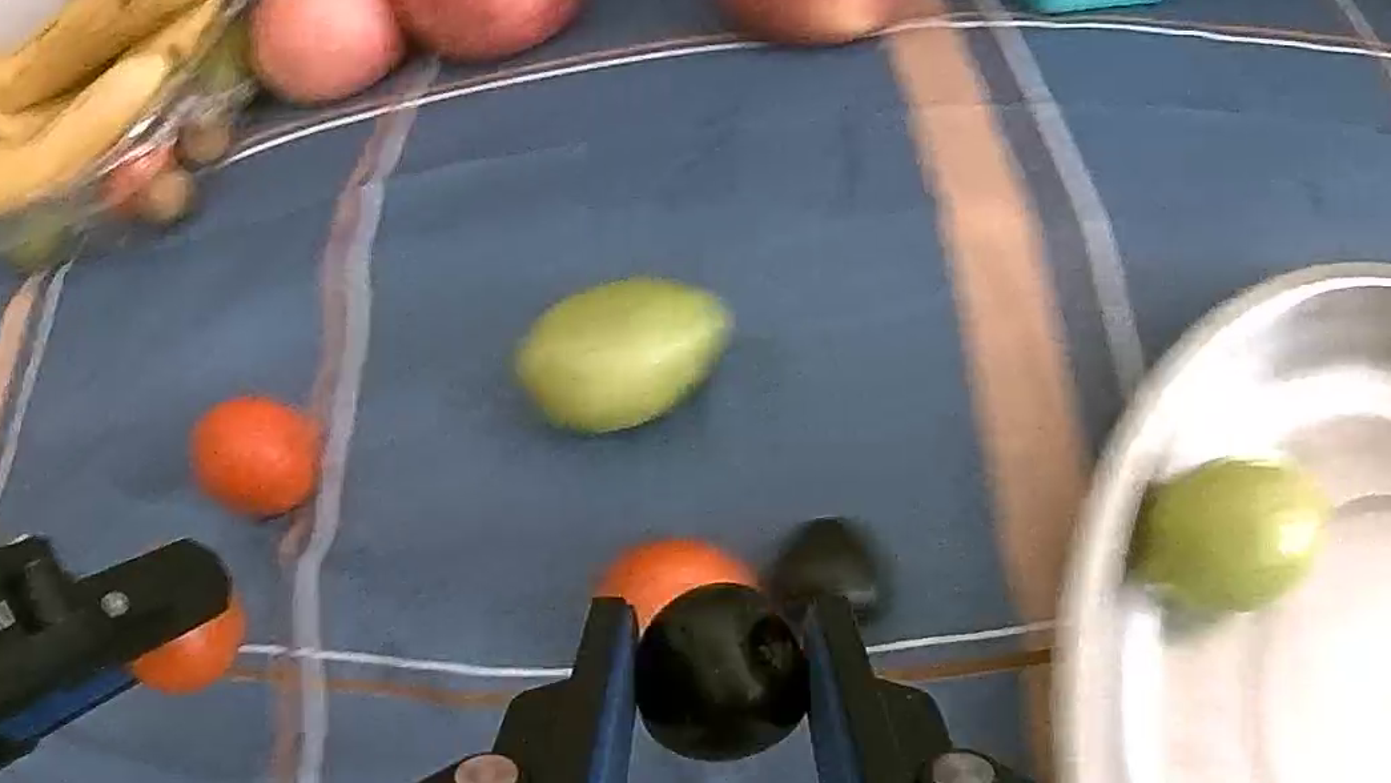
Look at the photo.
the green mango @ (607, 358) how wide About 37 millimeters across.
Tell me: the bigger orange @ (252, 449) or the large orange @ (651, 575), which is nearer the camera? It looks like the large orange is nearer.
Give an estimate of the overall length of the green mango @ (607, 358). It measures roughly 56 millimeters.
